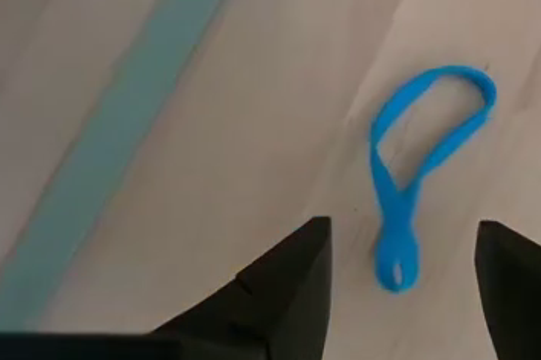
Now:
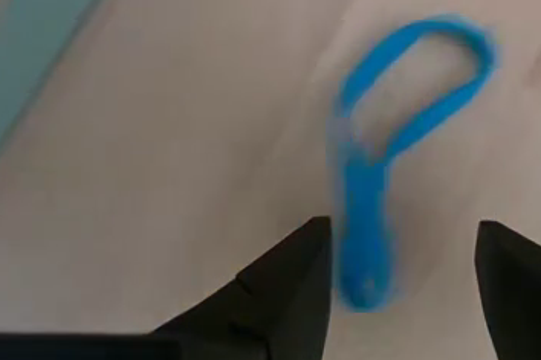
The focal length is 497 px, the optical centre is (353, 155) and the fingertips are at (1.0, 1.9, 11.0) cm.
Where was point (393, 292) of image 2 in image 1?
[418, 278]
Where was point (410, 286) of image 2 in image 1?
[431, 273]
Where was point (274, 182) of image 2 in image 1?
[323, 199]
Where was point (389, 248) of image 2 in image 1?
[414, 242]
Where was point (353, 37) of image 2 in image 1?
[380, 82]
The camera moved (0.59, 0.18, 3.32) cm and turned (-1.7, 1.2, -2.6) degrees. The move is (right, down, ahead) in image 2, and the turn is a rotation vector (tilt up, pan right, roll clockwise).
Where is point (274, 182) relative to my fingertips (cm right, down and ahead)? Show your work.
In image 1: (323, 199)
Lens distortion: small
Without the rotation = (323, 199) rotated by (1.7, -1.2, 2.6) degrees = (311, 183)
Disparity in x = 311 - 274 = 37 px
Pixels from centre = 311 - 353 = -42 px
Depth = (focal length · move right - pixels from centre · move ahead) / disparity = (497 · 0.59 - (-42) · 3.32) / 37 = (293.23 - (-139.44)) / 37 = 432.67 / 37 = 11.7 cm
Right of the camera = (x - centre x) · depth / focal length = (274 - 353) · 11.7 / 497 = -1.9 cm
Down from the camera = (y - centre y) · depth / focal length = (182 - 155) · 11.7 / 497 = 0.6 cm
From the fingertips = (right, down, depth) - fingertips = (-1.9, 0.6, 11.7) - (1.0, 1.9, 11.0) = (-2.9, -1.3, 0.7) cm
Between the fingers? maybe
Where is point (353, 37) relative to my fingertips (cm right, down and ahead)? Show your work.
In image 1: (380, 82)
Lens distortion: small
Without the rotation = (380, 82) rotated by (1.7, -1.2, 2.6) degrees = (373, 68)
Disparity in y = 68 - 37 = 31 px
Pixels from centre = 68 - 155 = -87 px
Depth = (focal length · move down - pixels from centre · move ahead) / disparity = (497 · 0.18 - (-87) · 3.32) / 31 = (89.46 - (-288.84)) / 31 = 378.3 / 31 = 12.2 cm
Right of the camera = (x - centre x) · depth / focal length = (353 - 353) · 12.2 / 497 = 0.0 cm
Down from the camera = (y - centre y) · depth / focal length = (37 - 155) · 12.2 / 497 = -2.9 cm
From the fingertips = (right, down, depth) - fingertips = (0.0, -2.9, 12.2) - (1.0, 1.9, 11.0) = (-1.0, -4.8, 1.2) cm
Between the fingers? no
